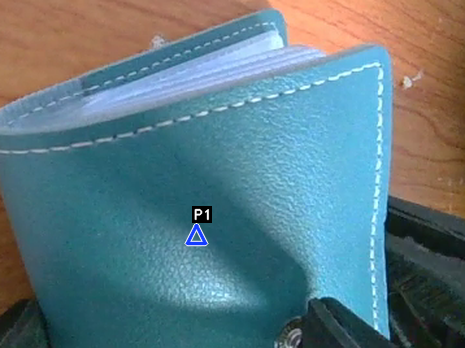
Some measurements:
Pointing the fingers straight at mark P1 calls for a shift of 0.4 cm to the right and 2.5 cm up.
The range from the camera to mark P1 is 8.0 cm.
